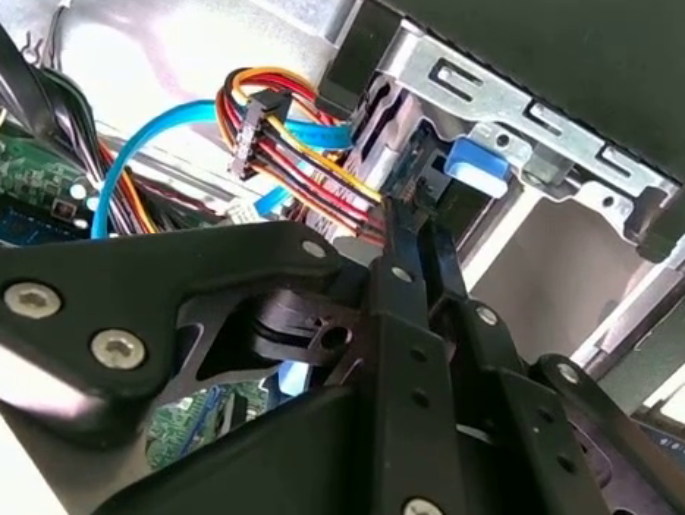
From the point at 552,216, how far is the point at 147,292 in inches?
8.32

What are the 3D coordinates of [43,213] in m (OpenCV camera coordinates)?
(-0.157, -0.023, 0.310)

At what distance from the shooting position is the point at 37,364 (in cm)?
6.5

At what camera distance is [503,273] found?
27.7 centimetres

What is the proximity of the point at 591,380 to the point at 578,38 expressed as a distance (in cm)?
7.1

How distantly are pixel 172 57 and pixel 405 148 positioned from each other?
0.578 feet

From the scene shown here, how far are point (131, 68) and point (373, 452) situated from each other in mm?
272

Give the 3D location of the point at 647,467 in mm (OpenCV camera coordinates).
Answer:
(52, 36, 95)

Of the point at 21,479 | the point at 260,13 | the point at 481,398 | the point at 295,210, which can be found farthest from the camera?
the point at 260,13

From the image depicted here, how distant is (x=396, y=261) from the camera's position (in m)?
0.127

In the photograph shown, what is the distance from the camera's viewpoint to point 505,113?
0.132 meters

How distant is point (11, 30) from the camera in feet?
0.736

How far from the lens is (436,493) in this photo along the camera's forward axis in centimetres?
6.7

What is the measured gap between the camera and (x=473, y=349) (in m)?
0.110

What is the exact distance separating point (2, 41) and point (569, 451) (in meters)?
0.179

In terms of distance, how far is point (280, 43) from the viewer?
0.285 meters

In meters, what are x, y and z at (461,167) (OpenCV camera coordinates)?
(0.030, -0.023, 0.147)

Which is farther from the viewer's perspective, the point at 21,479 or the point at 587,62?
the point at 587,62

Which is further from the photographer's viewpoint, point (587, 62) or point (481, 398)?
point (587, 62)

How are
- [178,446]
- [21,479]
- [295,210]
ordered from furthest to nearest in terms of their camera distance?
1. [178,446]
2. [295,210]
3. [21,479]

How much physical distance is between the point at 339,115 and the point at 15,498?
0.095m

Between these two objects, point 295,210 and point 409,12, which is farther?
point 295,210

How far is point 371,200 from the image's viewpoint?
0.153 meters
